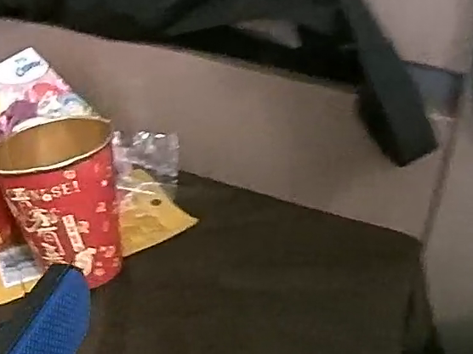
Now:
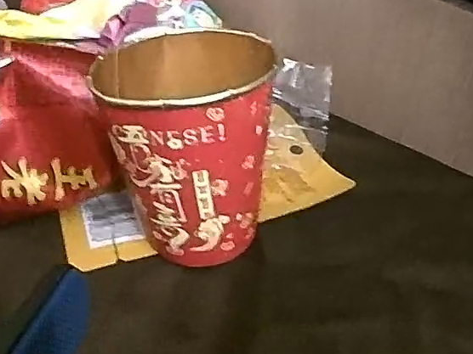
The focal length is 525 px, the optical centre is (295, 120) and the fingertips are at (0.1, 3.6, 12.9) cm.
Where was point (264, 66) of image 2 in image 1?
[104, 137]
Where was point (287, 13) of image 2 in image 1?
[142, 96]
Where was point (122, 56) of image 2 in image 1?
[10, 141]
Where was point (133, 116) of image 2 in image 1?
[17, 181]
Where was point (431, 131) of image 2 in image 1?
[262, 173]
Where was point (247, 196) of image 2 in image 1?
[106, 232]
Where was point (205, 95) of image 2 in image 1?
[64, 160]
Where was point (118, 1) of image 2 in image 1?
[5, 101]
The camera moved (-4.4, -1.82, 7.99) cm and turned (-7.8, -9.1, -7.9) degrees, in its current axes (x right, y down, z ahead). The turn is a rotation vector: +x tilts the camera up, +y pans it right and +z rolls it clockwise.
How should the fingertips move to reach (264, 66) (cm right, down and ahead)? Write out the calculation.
Same point in image 1: (104, 137)
Lens distortion: too large to triangulate
Depth by eye ≈ 20.7 cm
Right of the camera = (x - centre x) · depth / focal length = (264 - 295) · 20.7 / 525 = -1.2 cm
Down from the camera = (y - centre y) · depth / focal length = (66 - 120) · 20.7 / 525 = -2.1 cm
From the fingertips = (right, down, depth) - fingertips = (-1.2, -2.1, 20.7) - (0.1, 3.6, 12.9) = (-1.3, -5.7, 7.8) cm
Between the fingers? no
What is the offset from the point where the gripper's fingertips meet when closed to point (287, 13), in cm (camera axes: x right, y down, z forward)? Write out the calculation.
Same point in image 1: (142, 96)
Lens distortion: too large to triangulate
Depth by eye ≈ 32.3 cm
Right of the camera = (x - centre x) · depth / focal length = (287 - 295) · 32.3 / 525 = -0.5 cm
Down from the camera = (y - centre y) · depth / focal length = (13 - 120) · 32.3 / 525 = -6.6 cm
From the fingertips = (right, down, depth) - fingertips = (-0.5, -6.6, 32.3) - (0.1, 3.6, 12.9) = (-0.6, -10.2, 19.4) cm
Between the fingers? no
